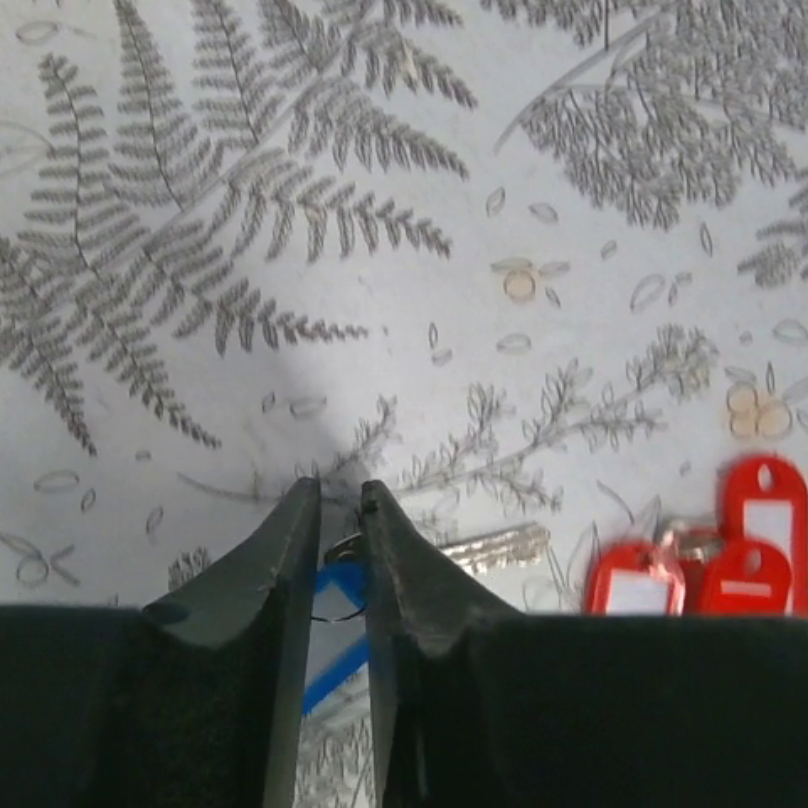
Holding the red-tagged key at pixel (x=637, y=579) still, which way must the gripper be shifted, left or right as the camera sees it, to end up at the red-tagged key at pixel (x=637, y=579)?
right

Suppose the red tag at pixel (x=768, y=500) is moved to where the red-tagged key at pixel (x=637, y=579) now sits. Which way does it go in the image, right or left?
left

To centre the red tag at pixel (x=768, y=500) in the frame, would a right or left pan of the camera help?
right

